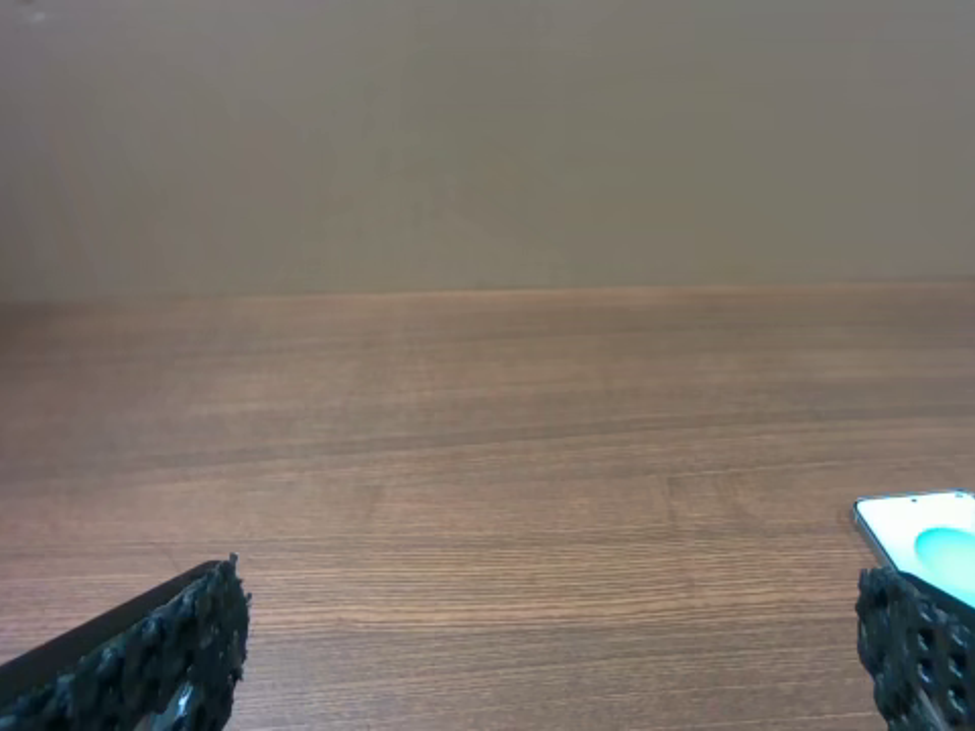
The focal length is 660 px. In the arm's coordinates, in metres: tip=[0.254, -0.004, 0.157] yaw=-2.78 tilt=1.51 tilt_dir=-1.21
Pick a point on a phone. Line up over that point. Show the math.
Phone: at (937, 535)
Going straight down, the gripper lands: below the picture
Gap right in the picture ≈ 0.187 m
Gap up in the picture ≈ 0.181 m
Picture right, in the arm's axes = (cos(yaw), sin(yaw)) = (cos(-2.78), sin(-2.78)) = (-0.935, -0.354)
Picture up, in the arm's axes = (-sin(yaw), cos(yaw)) = (0.354, -0.935)
Move = gap right · picture right + gap up · picture up = 0.187 · (-0.935, -0.354) + 0.181 · (0.354, -0.935) = (-0.111, -0.235) m
Target = tip + move = (0.254, -0.004) + (-0.111, -0.235) = (0.143, -0.239) m
Length of the move = √((-0.111)² + (-0.235)²) = 0.260 m
Lined up already (within 0.02 m)? 0.260 ≥ 0.02, so no
